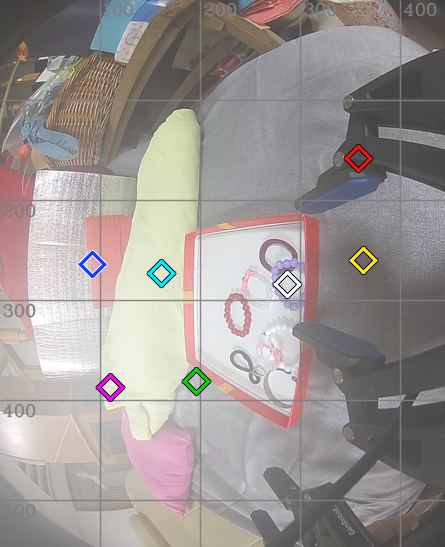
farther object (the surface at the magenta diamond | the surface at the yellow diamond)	The surface at the magenta diamond.
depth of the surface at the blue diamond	75.8 cm.
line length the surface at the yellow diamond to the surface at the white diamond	9.7 cm.
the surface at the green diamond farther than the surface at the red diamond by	38.7 cm.
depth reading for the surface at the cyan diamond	41.6 cm.
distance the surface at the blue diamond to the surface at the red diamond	98.8 cm.
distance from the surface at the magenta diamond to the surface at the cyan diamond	37.5 cm.
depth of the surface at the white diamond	24.9 cm.
